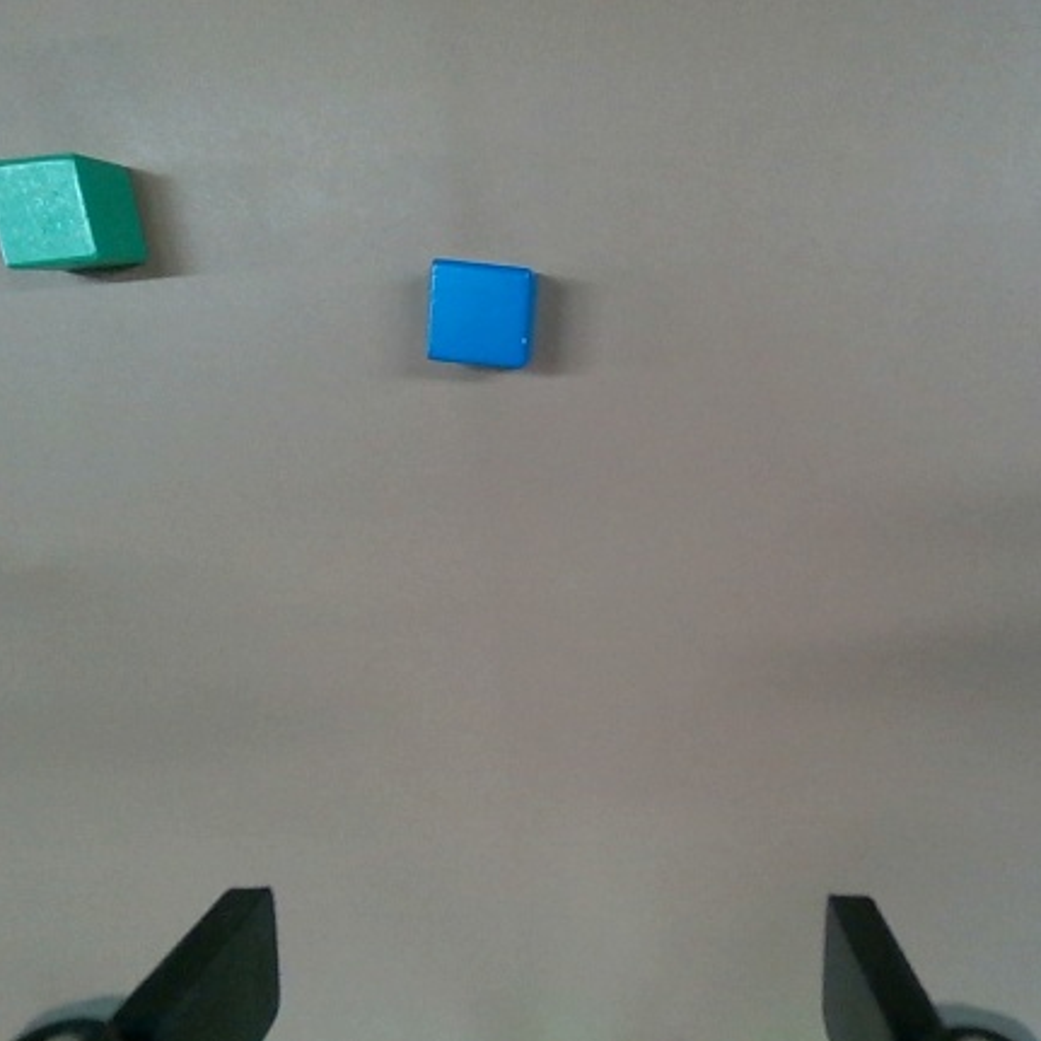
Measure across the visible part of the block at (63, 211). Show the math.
Actual size ≈ 5.2 cm
Edges: (58, 156), (69, 269)
Size in the image = √((69 − 58)² + (269 − 156)²) = 114 px
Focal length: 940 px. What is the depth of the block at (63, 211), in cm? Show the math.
Distance from the camera = focal length × actual size / size in the image = 940 × 5.2 / 114 = 42.9 cm
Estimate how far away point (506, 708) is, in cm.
57.1
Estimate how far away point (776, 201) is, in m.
0.490
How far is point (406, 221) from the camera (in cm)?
49.5
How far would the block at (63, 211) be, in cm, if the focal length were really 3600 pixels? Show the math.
Distance from the camera = focal length × actual size / size in the image = 3600 × 5.2 / 114 = 164.2 cm
